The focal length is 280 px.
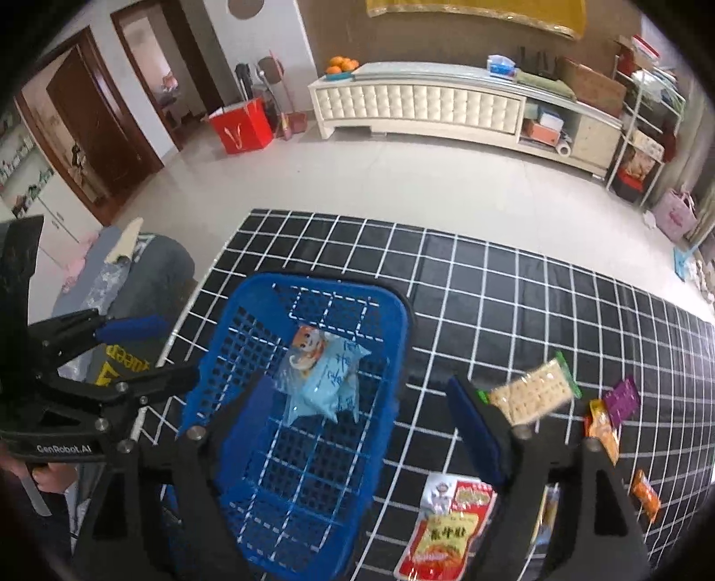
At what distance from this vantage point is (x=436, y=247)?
15.90 inches

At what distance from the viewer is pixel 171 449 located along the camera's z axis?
0.061 m

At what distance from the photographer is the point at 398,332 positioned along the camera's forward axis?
240mm

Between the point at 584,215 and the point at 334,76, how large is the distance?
1.466 m

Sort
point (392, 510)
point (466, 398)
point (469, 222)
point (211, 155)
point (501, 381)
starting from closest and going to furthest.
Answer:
1. point (466, 398)
2. point (392, 510)
3. point (501, 381)
4. point (469, 222)
5. point (211, 155)

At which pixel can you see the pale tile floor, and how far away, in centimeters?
(401, 183), 116.8 centimeters

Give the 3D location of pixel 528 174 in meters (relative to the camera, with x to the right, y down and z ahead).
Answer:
(0.861, -0.595, 1.098)

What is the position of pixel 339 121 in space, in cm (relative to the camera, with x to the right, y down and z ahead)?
(-10.8, -100.2, 139.7)

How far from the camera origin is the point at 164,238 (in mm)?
628

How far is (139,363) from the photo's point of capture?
0.527m

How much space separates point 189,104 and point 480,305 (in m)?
4.210

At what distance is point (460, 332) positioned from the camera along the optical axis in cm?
32.9

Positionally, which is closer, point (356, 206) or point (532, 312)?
point (532, 312)

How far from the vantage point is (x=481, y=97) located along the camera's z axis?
3.277ft

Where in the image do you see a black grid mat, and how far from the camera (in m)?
(514, 286), 0.348 m

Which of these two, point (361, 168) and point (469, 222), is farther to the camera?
point (361, 168)

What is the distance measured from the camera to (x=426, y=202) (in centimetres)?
108.2

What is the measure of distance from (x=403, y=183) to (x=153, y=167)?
8.370 ft

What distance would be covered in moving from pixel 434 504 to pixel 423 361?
174 millimetres
